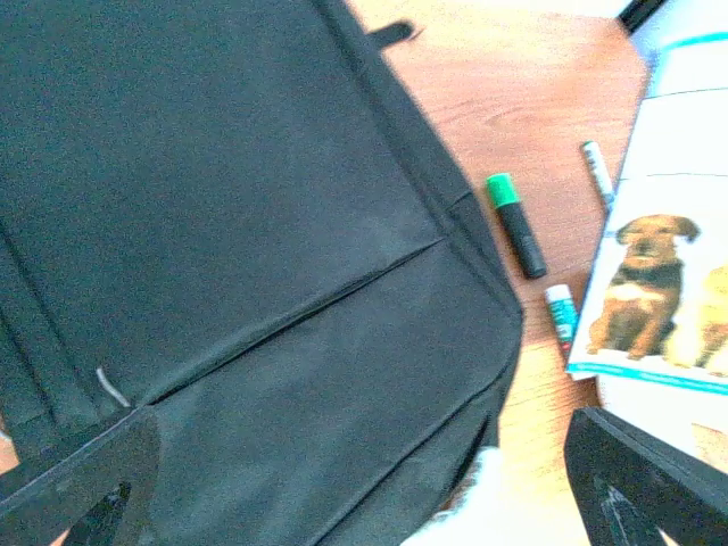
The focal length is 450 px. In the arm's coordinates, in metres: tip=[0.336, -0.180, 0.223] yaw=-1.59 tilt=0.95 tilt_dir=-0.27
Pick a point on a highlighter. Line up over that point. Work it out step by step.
Highlighter: pixel (502, 190)
Spot straight below the gripper: (260, 474)
Offset right in the picture: about 0.201 m
Offset up in the picture: about 0.251 m
Picture right, in the arm's axes = (cos(yaw), sin(yaw)) = (cos(-1.59), sin(-1.59)) = (-0.019, -1.000)
Picture up, in the arm's axes = (-sin(yaw), cos(yaw)) = (1.000, -0.019)
Move = offset right * picture right + offset up * picture up = 0.201 * (-0.019, -1.000) + 0.251 * (1.000, -0.019) = (0.247, -0.206) m
Target = tip + move = (0.336, -0.180) + (0.247, -0.206) = (0.583, -0.386) m
Length of the move = sqrt(0.247^2 + (-0.206)^2) = 0.322 m
Lined up to begin with (within 0.02 m)? 0.322 >= 0.02, so no
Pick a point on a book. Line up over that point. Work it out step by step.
Book: pixel (653, 321)
Spot straight below the gripper: (260, 474)
Offset right in the picture: about 0.213 m
Offset up in the picture: about 0.085 m
Picture right, in the arm's axes = (cos(yaw), sin(yaw)) = (cos(-1.59), sin(-1.59)) = (-0.019, -1.000)
Picture up, in the arm's axes = (-sin(yaw), cos(yaw)) = (1.000, -0.019)
Move = offset right * picture right + offset up * picture up = 0.213 * (-0.019, -1.000) + 0.085 * (1.000, -0.019) = (0.081, -0.215) m
Target = tip + move = (0.336, -0.180) + (0.081, -0.215) = (0.417, -0.395) m
Length of the move = sqrt(0.081^2 + (-0.215)^2) = 0.230 m
Lined up to begin with (within 0.02 m)? 0.230 >= 0.02, so no
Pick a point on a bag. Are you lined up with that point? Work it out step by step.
Bag: pixel (248, 249)
Spot straight below the gripper: (260, 474)
Offset right in the picture: about -0.022 m
Offset up in the picture: about 0.127 m
Picture right, in the arm's axes = (cos(yaw), sin(yaw)) = (cos(-1.59), sin(-1.59)) = (-0.019, -1.000)
Picture up, in the arm's axes = (-sin(yaw), cos(yaw)) = (1.000, -0.019)
Move = offset right * picture right + offset up * picture up = -0.022 * (-0.019, -1.000) + 0.127 * (1.000, -0.019) = (0.127, 0.020) m
Target = tip + move = (0.336, -0.180) + (0.127, 0.020) = (0.463, -0.160) m
Length of the move = sqrt(0.127^2 + 0.020^2) = 0.129 m
Lined up (within 0.02 m)? 0.129 >= 0.02, so no
